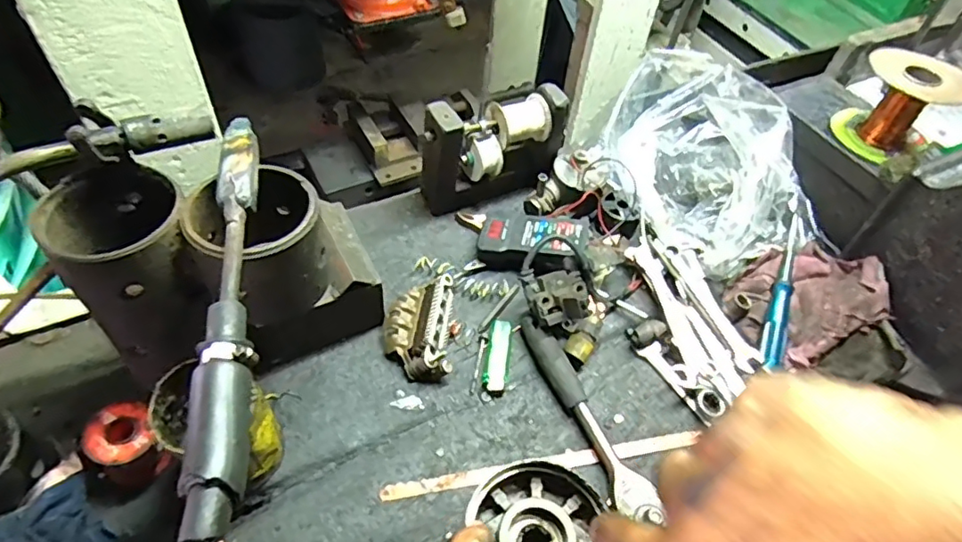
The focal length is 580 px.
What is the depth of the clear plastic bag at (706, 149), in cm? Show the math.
Endpoints: (613, 107), (788, 222)
True size ≈ 25.1 cm
Size in pixels = sqrt((788 - 613)^2 + (222 - 107)^2) = 209 px
Distance from the camera = focal length * true size / size in pixels = 580 * 25.1 / 209 = 69.7 cm
